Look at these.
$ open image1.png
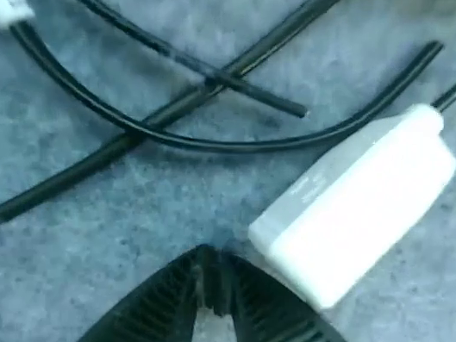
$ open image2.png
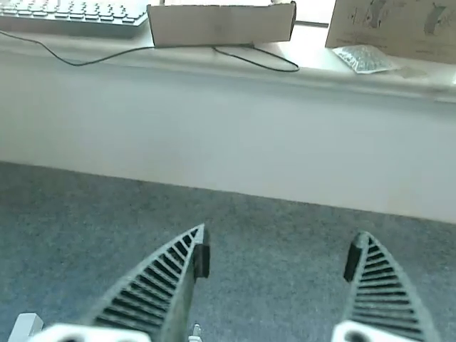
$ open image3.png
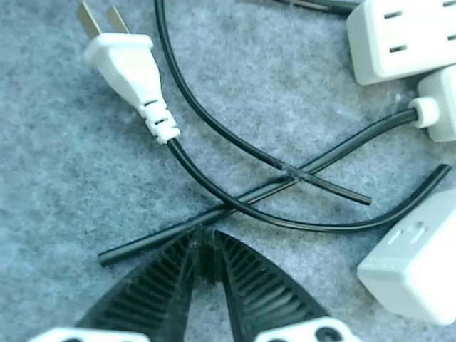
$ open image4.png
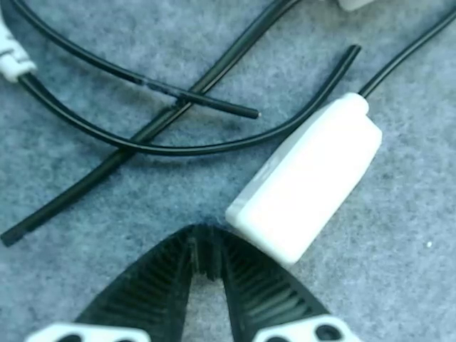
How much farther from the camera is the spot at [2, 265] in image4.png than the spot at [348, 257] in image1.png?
0.033 meters
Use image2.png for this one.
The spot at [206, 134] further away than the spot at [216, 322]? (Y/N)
Y
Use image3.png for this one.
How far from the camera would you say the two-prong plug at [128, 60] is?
0.107 meters
